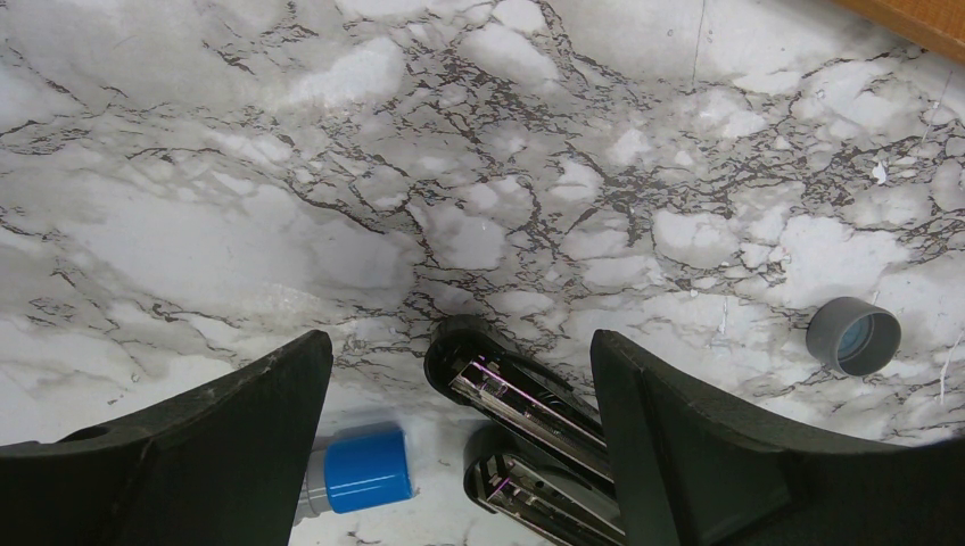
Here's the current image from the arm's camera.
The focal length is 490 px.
1. If the end effector travels 2 cm straight along where it's pointed, does it stop short of the grey bottle cap @ (852, 330)? (Y/N)
Y
2. Give me the range from the camera to the small blue cap @ (366, 471). Report lengths in centimeters.
19 cm
